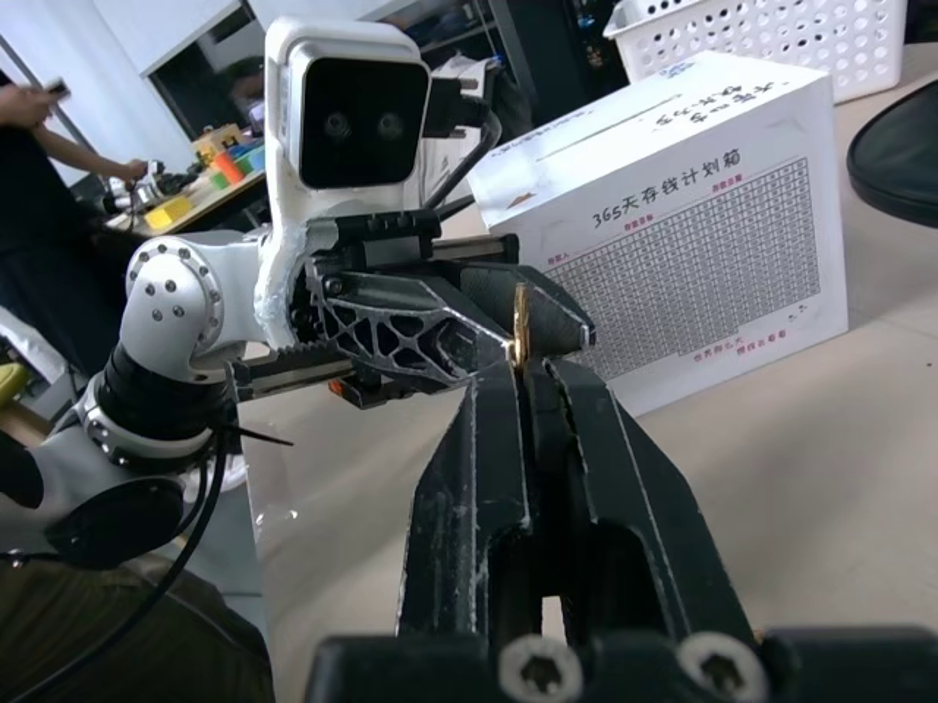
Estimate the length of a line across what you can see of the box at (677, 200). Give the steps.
Physical span ≈ 18.9 cm
Edges: (630, 86), (747, 369)
Span in pixels = √((747 − 630)² + (369 − 86)²) = 306 px
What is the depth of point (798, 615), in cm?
22.0
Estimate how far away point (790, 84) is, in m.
0.268
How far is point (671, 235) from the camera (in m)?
0.294
